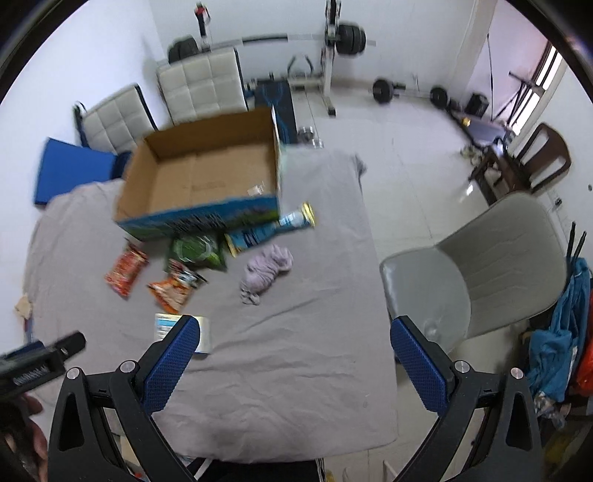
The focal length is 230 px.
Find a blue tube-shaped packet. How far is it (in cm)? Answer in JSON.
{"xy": [239, 240], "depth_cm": 44.0}
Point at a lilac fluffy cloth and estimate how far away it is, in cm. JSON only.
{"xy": [274, 260], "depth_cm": 42.6}
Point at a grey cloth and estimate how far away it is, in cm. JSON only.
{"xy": [295, 379], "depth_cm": 34.8}
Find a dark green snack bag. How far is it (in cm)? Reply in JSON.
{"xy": [196, 251], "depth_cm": 42.8}
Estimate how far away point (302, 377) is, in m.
0.35
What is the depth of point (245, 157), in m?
0.52
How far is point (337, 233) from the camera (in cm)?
45.1
